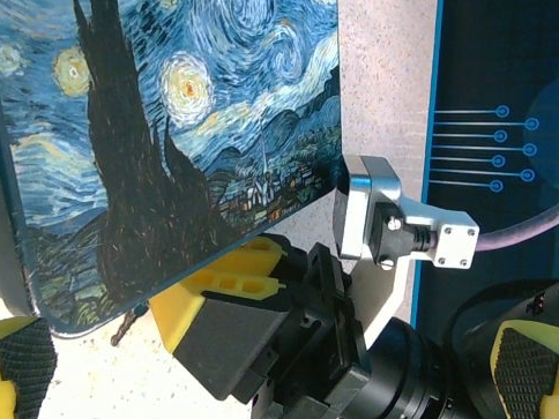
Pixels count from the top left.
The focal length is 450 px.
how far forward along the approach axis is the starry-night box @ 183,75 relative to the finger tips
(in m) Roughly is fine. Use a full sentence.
The fingertips would draw even with the starry-night box @ 183,75 after a forward move of 0.07 meters.
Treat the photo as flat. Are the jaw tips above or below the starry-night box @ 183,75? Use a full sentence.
In the photo, the jaw tips are below the starry-night box @ 183,75.
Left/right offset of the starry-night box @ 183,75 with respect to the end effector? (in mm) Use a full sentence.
Lining my fingers up with the starry-night box @ 183,75 takes a sideways move of 28 millimeters to the left.
